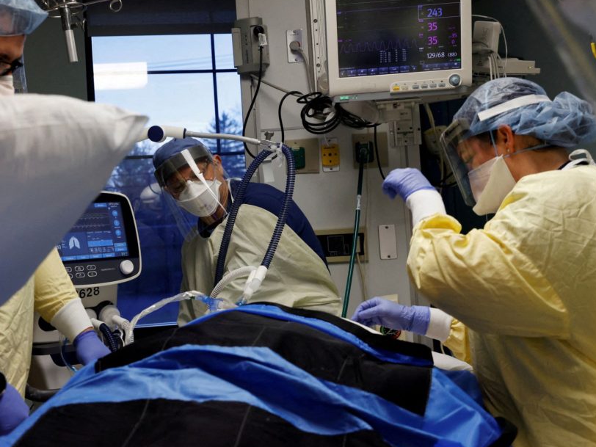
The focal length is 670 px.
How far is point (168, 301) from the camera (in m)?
1.926
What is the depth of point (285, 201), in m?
2.070
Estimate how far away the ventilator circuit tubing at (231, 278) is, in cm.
200.4
